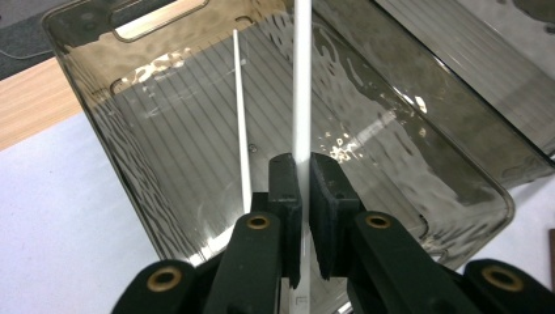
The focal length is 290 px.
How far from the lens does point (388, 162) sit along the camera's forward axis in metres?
0.21

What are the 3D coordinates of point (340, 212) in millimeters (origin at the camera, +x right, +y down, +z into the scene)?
(16, 14, 73)

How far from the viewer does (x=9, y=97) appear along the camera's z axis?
10.58 inches

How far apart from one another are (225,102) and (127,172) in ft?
0.37

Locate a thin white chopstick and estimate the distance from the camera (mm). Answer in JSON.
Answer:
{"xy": [241, 118], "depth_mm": 238}

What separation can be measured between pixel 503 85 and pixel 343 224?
267 mm

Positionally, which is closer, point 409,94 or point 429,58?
point 429,58

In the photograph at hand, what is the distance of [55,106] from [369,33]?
28.5 cm

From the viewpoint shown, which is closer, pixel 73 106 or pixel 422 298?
pixel 422 298

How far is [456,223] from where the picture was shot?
0.568 ft

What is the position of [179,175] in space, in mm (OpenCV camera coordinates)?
(-76, 14, 220)

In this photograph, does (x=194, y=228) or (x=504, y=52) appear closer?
(x=194, y=228)

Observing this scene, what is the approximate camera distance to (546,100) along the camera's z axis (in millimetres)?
245

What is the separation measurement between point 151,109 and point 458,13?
0.31 m

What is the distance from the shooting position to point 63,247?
0.20m

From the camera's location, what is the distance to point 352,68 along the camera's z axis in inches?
7.25

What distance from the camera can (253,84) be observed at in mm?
251

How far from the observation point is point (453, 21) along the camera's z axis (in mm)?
279
